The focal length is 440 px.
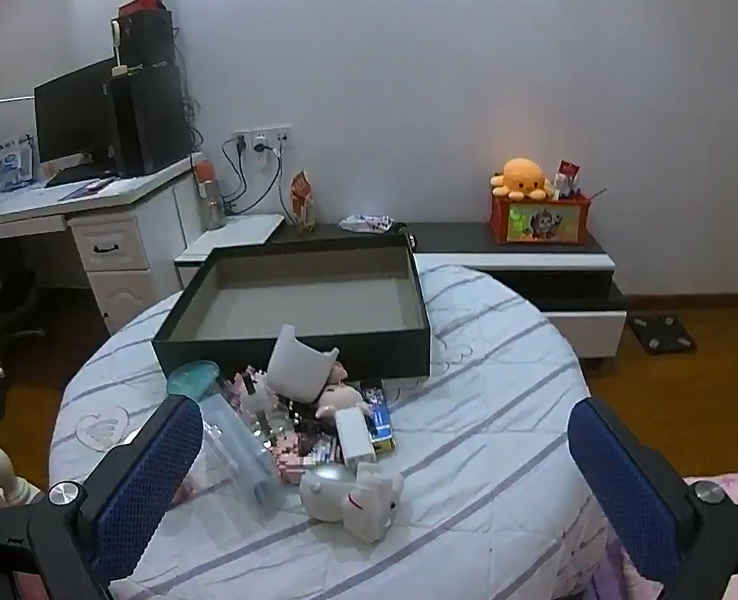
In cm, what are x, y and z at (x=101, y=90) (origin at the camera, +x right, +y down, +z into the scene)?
(-106.6, -80.5, 134.6)

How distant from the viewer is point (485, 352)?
1.540 feet

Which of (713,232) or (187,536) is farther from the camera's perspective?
(713,232)

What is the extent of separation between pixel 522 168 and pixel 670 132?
703 mm

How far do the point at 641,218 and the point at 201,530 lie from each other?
1.827 meters

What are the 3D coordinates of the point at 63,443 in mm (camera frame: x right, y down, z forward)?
(-294, 143, 331)

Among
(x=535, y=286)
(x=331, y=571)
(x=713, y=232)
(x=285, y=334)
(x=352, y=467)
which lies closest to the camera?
(x=331, y=571)

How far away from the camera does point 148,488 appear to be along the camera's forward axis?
8.0 centimetres

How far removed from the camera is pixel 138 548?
7.2 cm

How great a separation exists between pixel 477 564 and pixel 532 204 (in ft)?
4.260

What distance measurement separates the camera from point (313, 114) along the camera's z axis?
1.497 m

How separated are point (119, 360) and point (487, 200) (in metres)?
1.418

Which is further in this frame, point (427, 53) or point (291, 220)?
point (291, 220)

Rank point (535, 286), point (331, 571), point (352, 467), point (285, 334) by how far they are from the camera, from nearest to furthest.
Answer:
point (331, 571) < point (352, 467) < point (285, 334) < point (535, 286)

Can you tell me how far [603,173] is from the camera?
4.811ft

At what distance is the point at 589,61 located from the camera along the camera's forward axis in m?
1.281

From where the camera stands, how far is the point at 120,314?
1348 mm

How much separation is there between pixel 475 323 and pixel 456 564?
1.042 ft

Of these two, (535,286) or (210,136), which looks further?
(210,136)

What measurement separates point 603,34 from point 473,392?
5.027 ft

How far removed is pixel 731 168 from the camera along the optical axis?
1348mm

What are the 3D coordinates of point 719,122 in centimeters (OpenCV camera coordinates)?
(145.7, -71.8, 127.5)

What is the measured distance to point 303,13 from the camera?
1.321 meters
